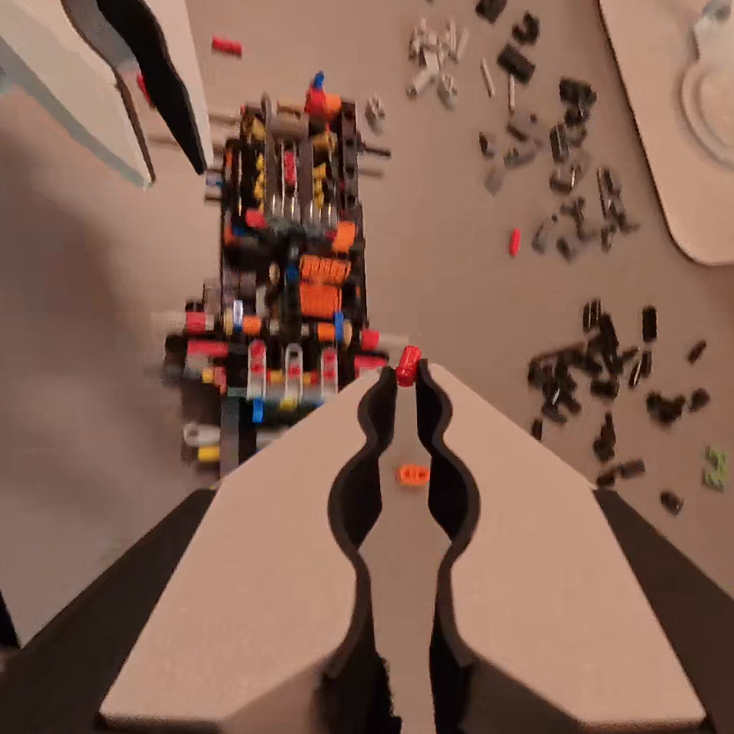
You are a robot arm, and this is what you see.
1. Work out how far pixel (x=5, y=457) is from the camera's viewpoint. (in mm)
265mm
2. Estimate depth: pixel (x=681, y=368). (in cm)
38.2cm
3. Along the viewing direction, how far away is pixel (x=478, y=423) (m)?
0.108m
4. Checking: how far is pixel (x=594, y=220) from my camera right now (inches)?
15.3in
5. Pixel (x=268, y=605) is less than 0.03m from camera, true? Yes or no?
No
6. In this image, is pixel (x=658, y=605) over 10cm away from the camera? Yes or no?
No
